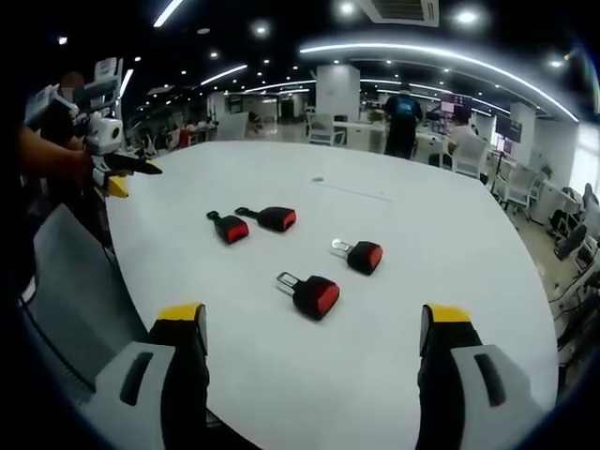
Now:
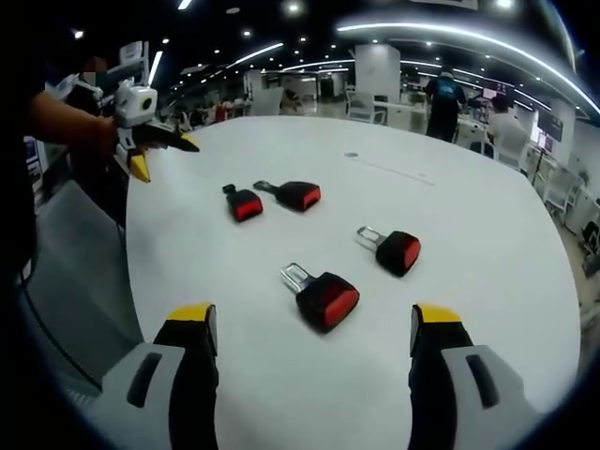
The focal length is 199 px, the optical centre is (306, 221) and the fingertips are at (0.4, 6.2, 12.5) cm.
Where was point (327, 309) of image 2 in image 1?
[318, 300]
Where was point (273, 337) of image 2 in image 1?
[278, 329]
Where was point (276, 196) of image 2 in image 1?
[257, 220]
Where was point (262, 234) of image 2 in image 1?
[251, 253]
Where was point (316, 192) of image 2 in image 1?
[292, 215]
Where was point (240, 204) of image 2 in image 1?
[229, 229]
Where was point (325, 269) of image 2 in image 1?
[311, 274]
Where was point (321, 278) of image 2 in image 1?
[309, 281]
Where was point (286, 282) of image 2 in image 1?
[281, 288]
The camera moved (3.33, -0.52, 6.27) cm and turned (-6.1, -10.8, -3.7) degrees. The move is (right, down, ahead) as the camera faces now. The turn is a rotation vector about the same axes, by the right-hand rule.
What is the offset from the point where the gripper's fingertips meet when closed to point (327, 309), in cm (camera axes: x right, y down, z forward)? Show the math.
Same point in image 1: (318, 300)
Lens distortion: small
Without the rotation = (318, 300) rotated by (6.1, 10.8, 3.7) degrees = (351, 280)
Parallax in y = 280 - 309 = -29 px
Pixels from centre = 280 - 221 = 59 px
Depth = (focal length * move down - pixels from centre * move ahead) / parallax = (199 * (-0.52) - 59 * 6.27) / (-29) = (-103.48 - 369.93) / (-29) = -473.41 / (-29) = 16.3 cm
Right of the camera: about 1.9 cm
Down from the camera: about 7.7 cm
Offset = (right, down, depth) - fingertips = (1.9, 7.7, 16.3) - (0.4, 6.2, 12.5) = (1.5, 1.5, 3.8) cm
Between the fingers? no
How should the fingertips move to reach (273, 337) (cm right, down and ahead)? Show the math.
Same point in image 1: (278, 329)
Lens distortion: large, but it mostly cancels out here
Without the rotation = (278, 329) rotated by (6.1, 10.8, 3.7) degrees = (310, 301)
Parallax in x = 310 - 273 = 37 px
Pixels from centre = 310 - 306 = 4 px
Depth = (focal length * move right - pixels from centre * move ahead) / parallax = (199 * 3.33 - 4 * 6.27) / 37 = (662.67 - 25.08) / 37 = 637.59 / 37 = 17.2 cm
Right of the camera: about -3.3 cm
Down from the camera: about 11.6 cm
Offset = (right, down, depth) - fingertips = (-3.3, 11.6, 17.2) - (0.4, 6.2, 12.5) = (-3.7, 5.4, 4.7) cm
Between the fingers? no
